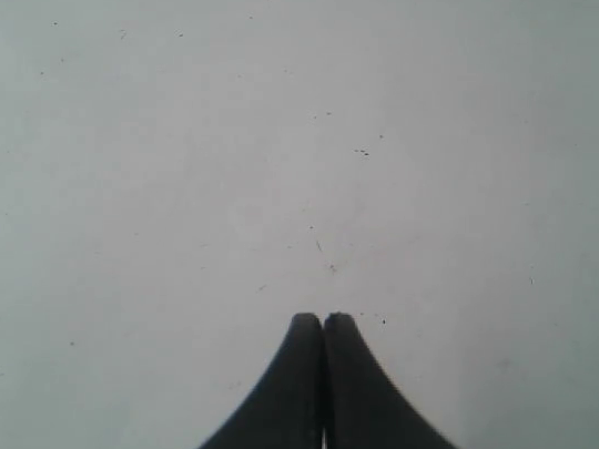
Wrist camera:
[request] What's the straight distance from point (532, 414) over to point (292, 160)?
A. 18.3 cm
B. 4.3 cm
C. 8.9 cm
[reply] A
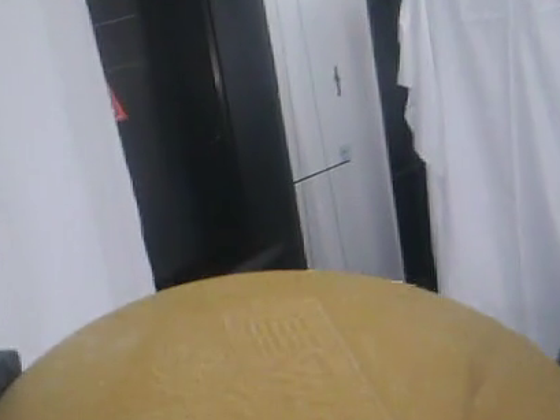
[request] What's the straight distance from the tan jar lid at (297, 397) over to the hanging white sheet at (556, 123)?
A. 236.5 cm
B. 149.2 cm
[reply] B
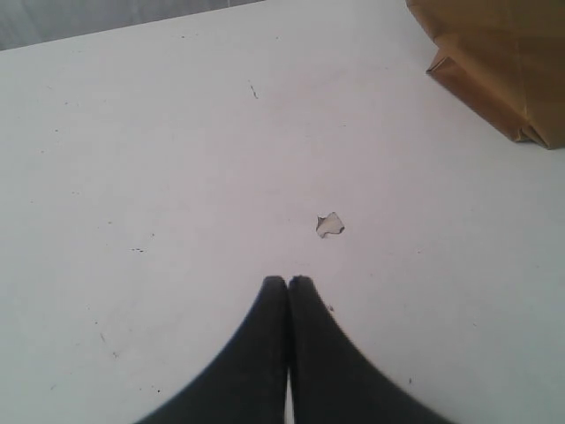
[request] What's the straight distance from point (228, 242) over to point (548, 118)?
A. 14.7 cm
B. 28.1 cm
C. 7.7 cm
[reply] B
